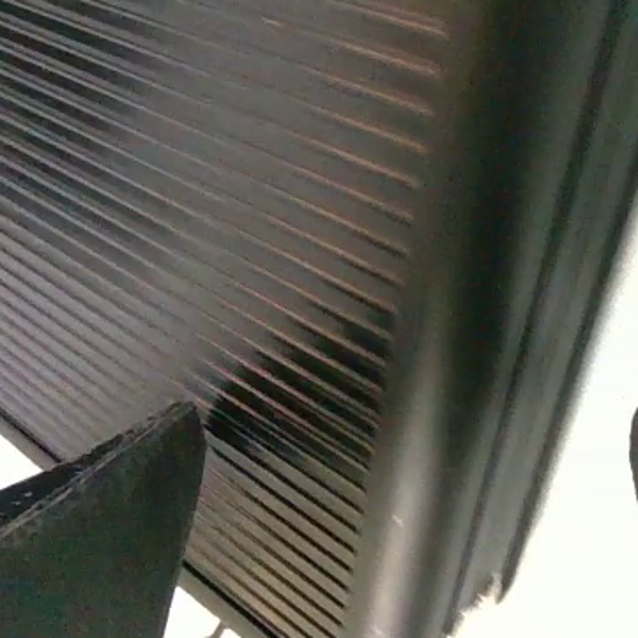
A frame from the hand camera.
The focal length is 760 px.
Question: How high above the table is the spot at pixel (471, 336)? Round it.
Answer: Its height is 0.06 m.

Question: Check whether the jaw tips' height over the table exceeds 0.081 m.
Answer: no

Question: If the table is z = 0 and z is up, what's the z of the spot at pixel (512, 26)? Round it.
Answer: Its height is 0.06 m.

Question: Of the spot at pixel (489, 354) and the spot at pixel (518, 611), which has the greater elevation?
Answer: The spot at pixel (489, 354) is higher.

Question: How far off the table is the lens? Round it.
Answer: The camera is at 0.15 m.

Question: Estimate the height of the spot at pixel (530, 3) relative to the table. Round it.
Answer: Its height is 0.06 m.

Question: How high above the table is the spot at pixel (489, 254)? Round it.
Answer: It's 0.06 m up.

